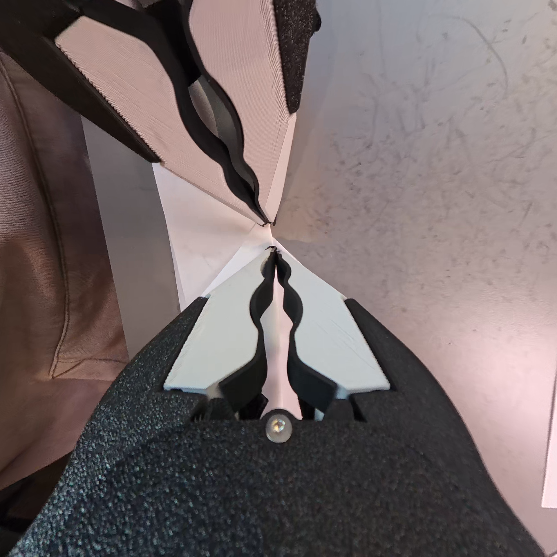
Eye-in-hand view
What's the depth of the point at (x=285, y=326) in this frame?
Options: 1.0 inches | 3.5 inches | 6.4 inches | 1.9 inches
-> 6.4 inches
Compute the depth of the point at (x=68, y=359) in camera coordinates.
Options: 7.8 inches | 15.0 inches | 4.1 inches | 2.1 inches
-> 7.8 inches
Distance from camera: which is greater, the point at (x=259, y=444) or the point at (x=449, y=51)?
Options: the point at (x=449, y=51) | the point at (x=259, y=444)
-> the point at (x=449, y=51)
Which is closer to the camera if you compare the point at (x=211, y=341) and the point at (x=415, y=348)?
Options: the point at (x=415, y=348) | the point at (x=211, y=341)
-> the point at (x=211, y=341)
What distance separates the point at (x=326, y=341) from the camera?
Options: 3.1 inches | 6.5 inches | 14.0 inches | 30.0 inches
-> 3.1 inches
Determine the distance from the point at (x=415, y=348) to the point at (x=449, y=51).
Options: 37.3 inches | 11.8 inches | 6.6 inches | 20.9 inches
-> 6.6 inches
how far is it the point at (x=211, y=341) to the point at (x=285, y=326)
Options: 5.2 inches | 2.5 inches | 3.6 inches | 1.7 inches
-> 3.6 inches
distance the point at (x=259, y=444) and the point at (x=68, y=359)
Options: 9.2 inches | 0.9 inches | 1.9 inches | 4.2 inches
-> 9.2 inches
